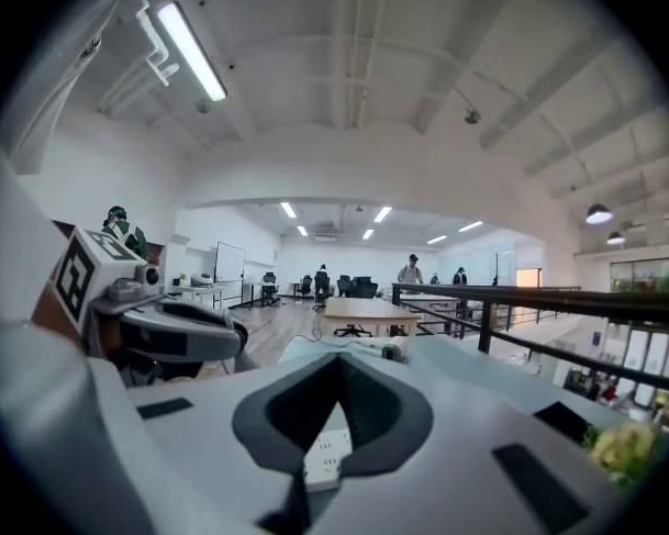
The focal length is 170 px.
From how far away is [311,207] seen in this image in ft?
15.744

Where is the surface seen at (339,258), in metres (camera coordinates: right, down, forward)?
(0.178, -0.287, 5.396)

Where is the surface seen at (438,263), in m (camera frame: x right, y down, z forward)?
(3.585, -0.155, 5.123)

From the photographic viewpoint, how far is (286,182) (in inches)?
85.86

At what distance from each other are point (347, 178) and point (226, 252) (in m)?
3.200

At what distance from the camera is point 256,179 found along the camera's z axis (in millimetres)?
2192

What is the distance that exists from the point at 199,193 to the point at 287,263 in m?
3.487

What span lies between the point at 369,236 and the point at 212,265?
14.710 feet

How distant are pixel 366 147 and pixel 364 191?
763mm

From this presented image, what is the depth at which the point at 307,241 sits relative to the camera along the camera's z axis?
5412 millimetres

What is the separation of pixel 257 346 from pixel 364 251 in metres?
4.176

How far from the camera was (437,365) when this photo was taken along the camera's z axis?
18.25 inches

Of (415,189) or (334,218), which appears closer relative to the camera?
(415,189)

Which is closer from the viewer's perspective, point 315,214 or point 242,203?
point 242,203

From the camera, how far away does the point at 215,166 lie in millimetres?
2216

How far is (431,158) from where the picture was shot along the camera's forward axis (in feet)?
7.150

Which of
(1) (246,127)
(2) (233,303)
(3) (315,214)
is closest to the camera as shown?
(1) (246,127)

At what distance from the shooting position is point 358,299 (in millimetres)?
2327

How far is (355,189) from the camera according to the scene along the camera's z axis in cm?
216.9

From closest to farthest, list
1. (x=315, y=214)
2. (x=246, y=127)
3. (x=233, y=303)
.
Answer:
(x=246, y=127)
(x=233, y=303)
(x=315, y=214)

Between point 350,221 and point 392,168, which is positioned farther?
point 350,221

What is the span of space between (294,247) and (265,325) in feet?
9.629

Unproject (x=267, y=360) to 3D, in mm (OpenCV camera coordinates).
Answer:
(-830, 1145, 1813)
